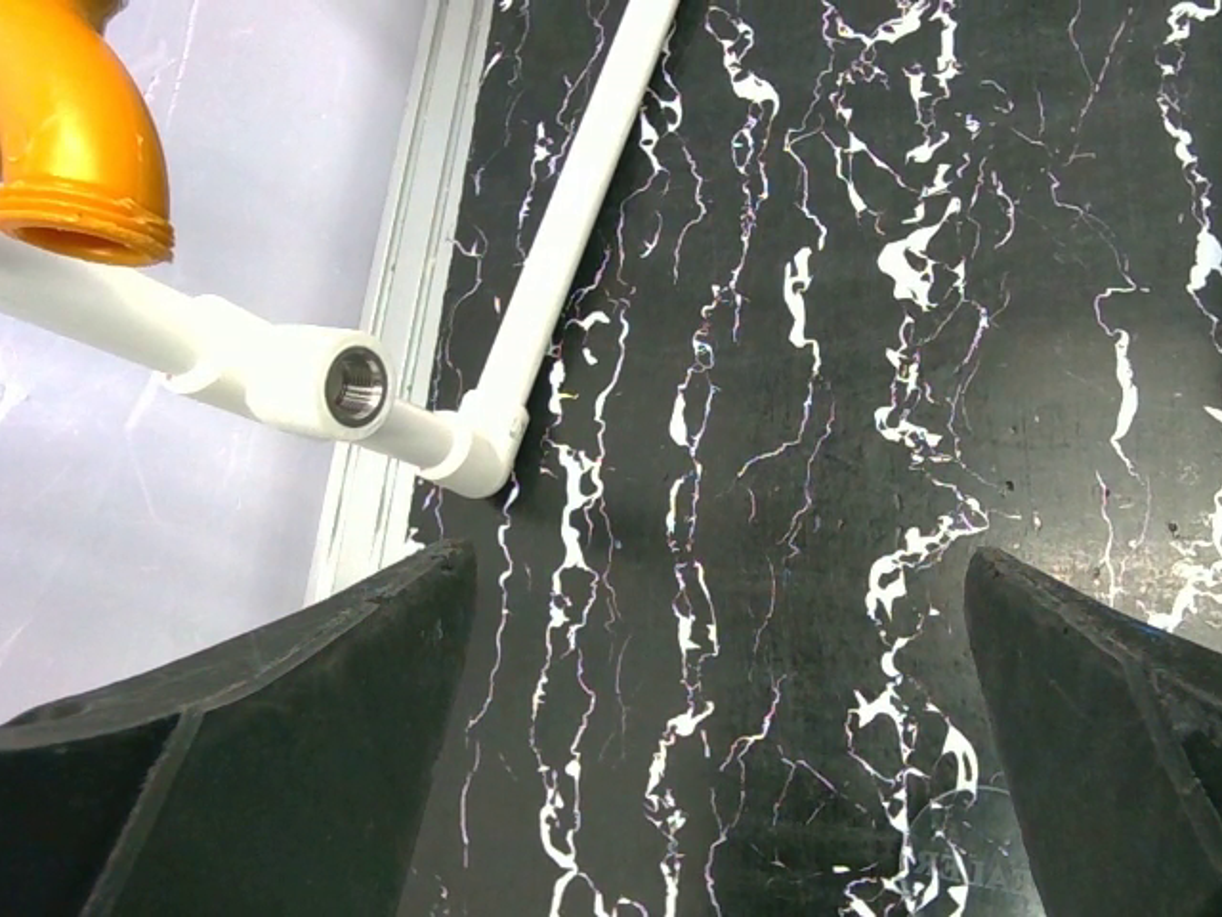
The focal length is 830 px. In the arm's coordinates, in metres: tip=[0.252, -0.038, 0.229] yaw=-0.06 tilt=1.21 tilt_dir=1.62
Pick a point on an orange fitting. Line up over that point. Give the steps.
Orange fitting: at (44, 125)
Where the gripper would land: (867, 661)
Error right in the image ≈ -0.068 m
Error up in the image ≈ 0.046 m
Image right, in the arm's axes = (cos(yaw), sin(yaw)) = (cos(-0.06), sin(-0.06)) = (0.998, -0.060)
Image up, in the arm's axes = (-sin(yaw), cos(yaw)) = (0.060, 0.998)
Move = error right * image right + error up * image up = -0.068 * (0.998, -0.060) + 0.046 * (0.060, 0.998) = (-0.065, 0.050) m
Goal = tip + move = (0.252, -0.038) + (-0.065, 0.050) = (0.187, 0.012) m
Length of the move = sqrt((-0.065)^2 + 0.050^2) = 0.082 m
Already lined up (within 0.02 m)? 0.082 >= 0.02, so no
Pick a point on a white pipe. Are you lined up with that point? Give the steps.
White pipe: at (493, 405)
Where the gripper would land: (867, 661)
Error right in the image ≈ -0.173 m
Error up in the image ≈ 0.123 m
Image right, in the arm's axes = (cos(yaw), sin(yaw)) = (cos(-0.06), sin(-0.06)) = (0.998, -0.060)
Image up, in the arm's axes = (-sin(yaw), cos(yaw)) = (0.060, 0.998)
Move = error right * image right + error up * image up = -0.173 * (0.998, -0.060) + 0.123 * (0.060, 0.998) = (-0.165, 0.133) m
Goal = tip + move = (0.252, -0.038) + (-0.165, 0.133) = (0.087, 0.095) m
Length of the move = sqrt((-0.165)^2 + 0.133^2) = 0.212 m
Lined up (within 0.02 m)? 0.212 >= 0.02, so no
